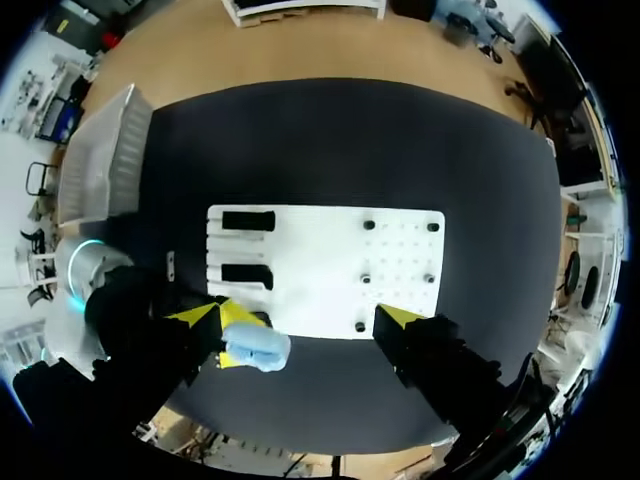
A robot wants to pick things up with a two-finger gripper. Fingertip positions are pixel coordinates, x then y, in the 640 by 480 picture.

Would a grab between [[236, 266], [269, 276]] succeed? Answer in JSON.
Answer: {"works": false, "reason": "too_narrow"}

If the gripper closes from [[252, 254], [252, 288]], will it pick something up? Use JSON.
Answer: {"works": true}

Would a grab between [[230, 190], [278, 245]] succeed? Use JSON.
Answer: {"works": false, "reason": "slips"}

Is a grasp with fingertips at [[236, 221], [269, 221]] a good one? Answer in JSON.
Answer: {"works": false, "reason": "too_narrow"}

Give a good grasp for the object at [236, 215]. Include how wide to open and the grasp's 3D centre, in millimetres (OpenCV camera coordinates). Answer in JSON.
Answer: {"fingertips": [[252, 239], [253, 203]], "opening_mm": 41, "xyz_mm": [-62, -14, 240]}

